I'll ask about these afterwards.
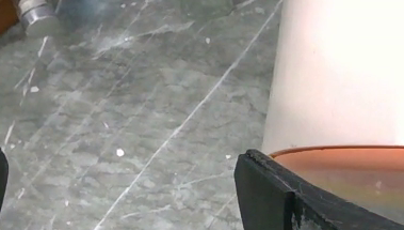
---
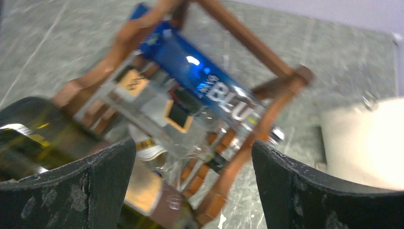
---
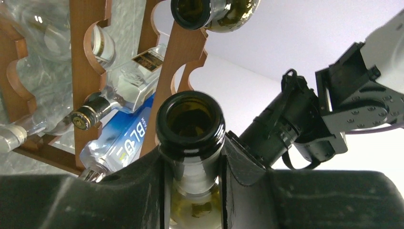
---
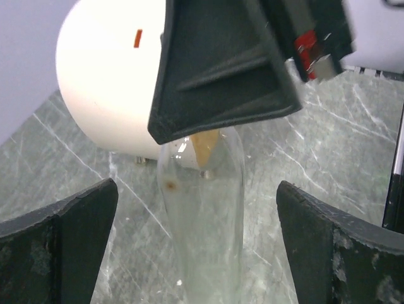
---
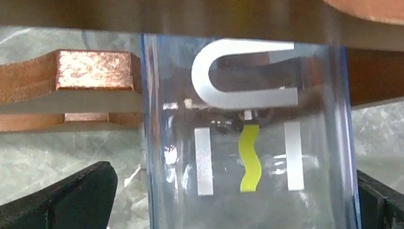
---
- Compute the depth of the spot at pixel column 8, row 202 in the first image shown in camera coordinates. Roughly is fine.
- ~43 centimeters.
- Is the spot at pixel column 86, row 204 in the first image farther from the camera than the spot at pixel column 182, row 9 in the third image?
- Yes.
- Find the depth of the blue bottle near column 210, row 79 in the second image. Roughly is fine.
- ~32 centimeters.
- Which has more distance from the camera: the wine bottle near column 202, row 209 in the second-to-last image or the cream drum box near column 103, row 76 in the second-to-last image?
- The cream drum box.
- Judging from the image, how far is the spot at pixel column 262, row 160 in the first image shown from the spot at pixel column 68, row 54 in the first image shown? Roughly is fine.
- ~36 centimeters.
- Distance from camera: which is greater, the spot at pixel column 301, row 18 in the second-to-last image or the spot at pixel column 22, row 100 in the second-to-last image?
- The spot at pixel column 22, row 100 in the second-to-last image.
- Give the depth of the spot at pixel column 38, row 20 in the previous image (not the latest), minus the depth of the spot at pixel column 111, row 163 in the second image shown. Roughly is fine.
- 47 centimeters.
